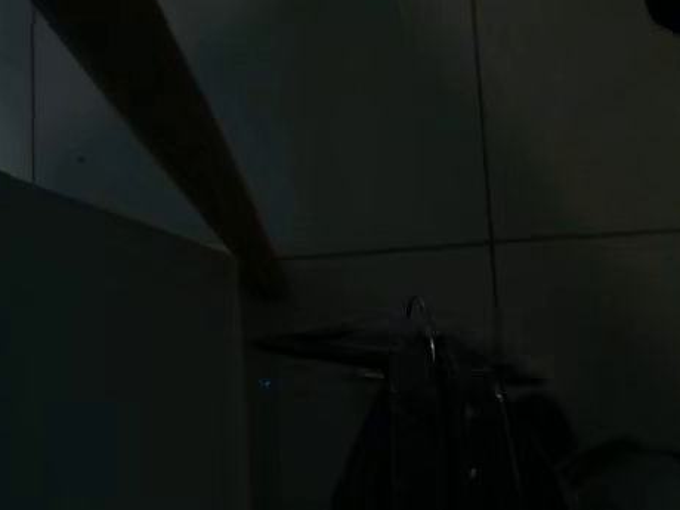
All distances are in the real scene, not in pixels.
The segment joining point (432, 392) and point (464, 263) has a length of 22.6 in.
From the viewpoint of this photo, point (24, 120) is 29.8 in away.
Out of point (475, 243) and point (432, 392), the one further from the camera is point (475, 243).
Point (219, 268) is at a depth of 22.5 in.
